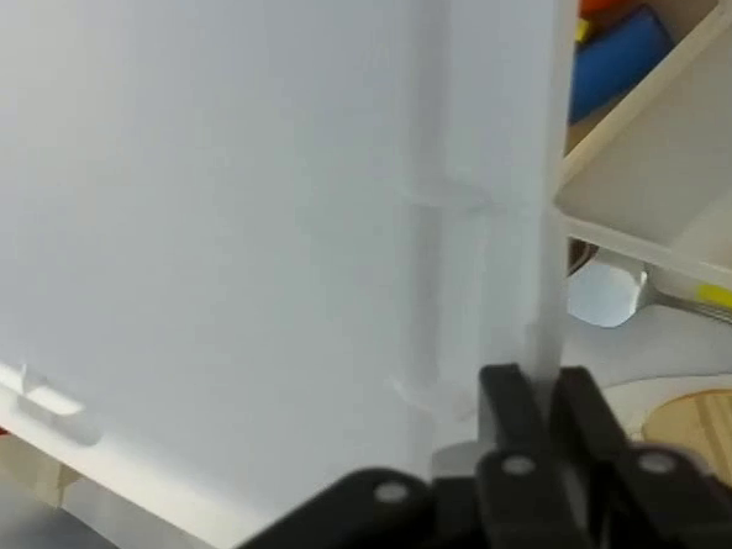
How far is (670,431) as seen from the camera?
47.7cm

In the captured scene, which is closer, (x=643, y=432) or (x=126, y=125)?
(x=126, y=125)

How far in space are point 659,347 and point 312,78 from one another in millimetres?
347

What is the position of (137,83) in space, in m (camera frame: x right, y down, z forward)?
(-0.053, -0.044, 0.213)

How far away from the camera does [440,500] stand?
12.6 centimetres

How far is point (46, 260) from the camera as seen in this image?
0.263 meters

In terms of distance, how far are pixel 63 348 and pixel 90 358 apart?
0.040 feet

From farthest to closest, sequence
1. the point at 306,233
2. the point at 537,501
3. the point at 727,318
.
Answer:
the point at 727,318, the point at 306,233, the point at 537,501

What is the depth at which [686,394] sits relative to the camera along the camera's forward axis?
47.6 centimetres

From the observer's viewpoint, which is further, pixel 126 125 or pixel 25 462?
pixel 25 462

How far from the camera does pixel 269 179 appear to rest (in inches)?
8.03

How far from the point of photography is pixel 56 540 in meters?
0.667

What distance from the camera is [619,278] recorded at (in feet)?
1.549

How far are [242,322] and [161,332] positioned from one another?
0.032 meters

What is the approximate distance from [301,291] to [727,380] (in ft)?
1.077

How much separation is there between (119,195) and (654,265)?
1.048 ft

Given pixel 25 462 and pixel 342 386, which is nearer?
pixel 342 386

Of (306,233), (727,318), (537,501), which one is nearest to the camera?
(537,501)

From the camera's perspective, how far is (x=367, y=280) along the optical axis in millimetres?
199

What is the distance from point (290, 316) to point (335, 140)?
0.159 feet

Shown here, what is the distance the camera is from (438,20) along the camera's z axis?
16.3 centimetres

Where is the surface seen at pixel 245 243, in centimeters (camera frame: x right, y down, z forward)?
(-2.9, -0.7, 21.7)

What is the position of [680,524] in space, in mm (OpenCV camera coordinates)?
(39, 31, 109)
